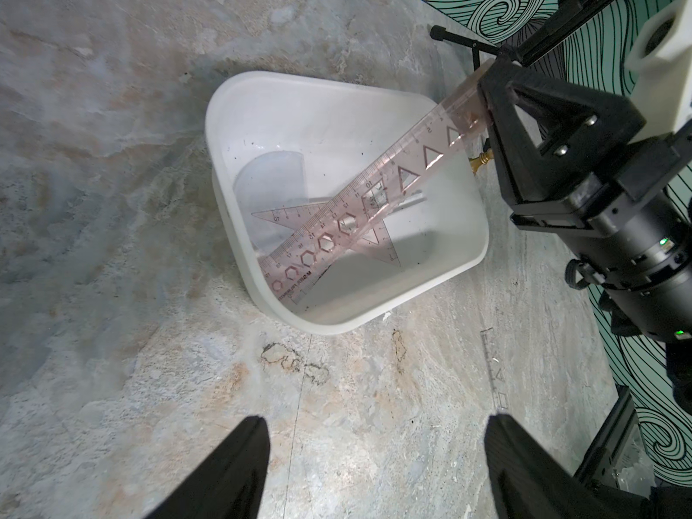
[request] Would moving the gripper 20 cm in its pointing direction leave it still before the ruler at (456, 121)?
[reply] no
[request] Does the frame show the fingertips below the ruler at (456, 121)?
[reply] Yes.
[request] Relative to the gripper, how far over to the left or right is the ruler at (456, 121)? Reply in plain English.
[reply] The left/right gap between the gripper fingers and the ruler at (456, 121) measures 5.4 cm to the right.
